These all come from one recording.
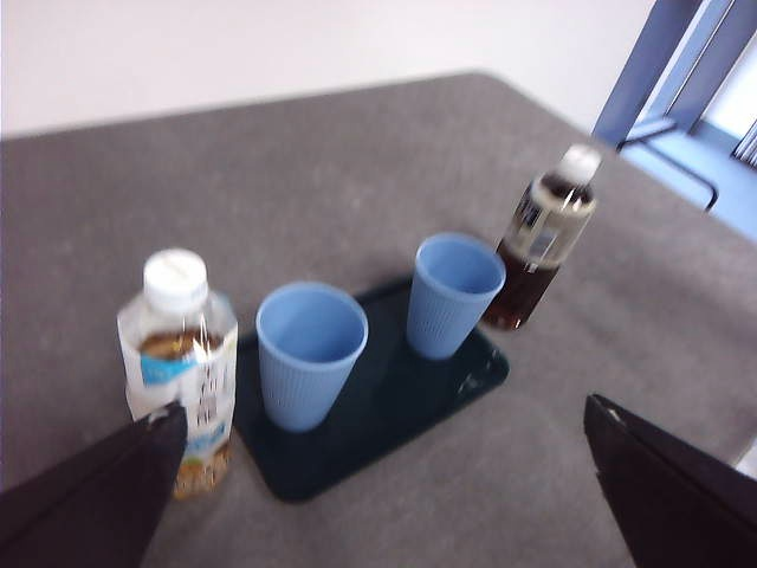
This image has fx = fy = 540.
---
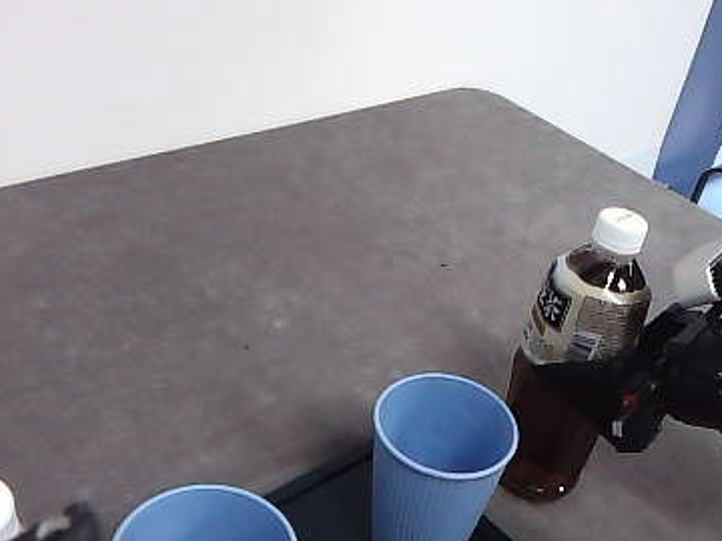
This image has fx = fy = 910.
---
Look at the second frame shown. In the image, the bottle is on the right.
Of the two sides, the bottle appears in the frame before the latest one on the right.
